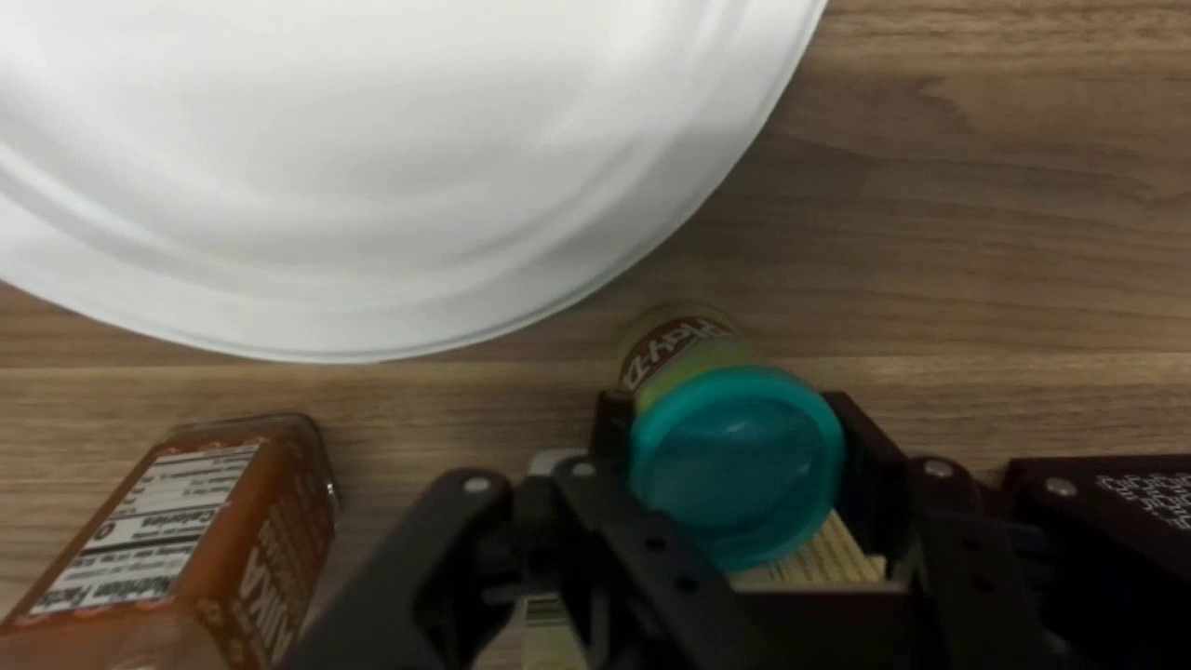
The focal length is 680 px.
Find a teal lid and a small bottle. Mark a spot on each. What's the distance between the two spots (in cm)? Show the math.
Teal lid: at (738, 438), depth ≈ 14.6 cm
Small bottle: at (175, 587), depth ≈ 13.6 cm
Gap in the image plane ≈ 11.8 cm
Depth gap = 14.6 - 13.6 = 1.0 cm
Straight-line distance = sqrt(gap in the image plane^2 + depth gap^2) = sqrt(11.8^2 + 1.0^2) = 11.8 cm
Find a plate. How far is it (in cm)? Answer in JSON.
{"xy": [324, 182], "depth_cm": 16.5}
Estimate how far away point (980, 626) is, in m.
0.078
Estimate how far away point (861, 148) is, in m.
0.172
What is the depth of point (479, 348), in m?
0.190
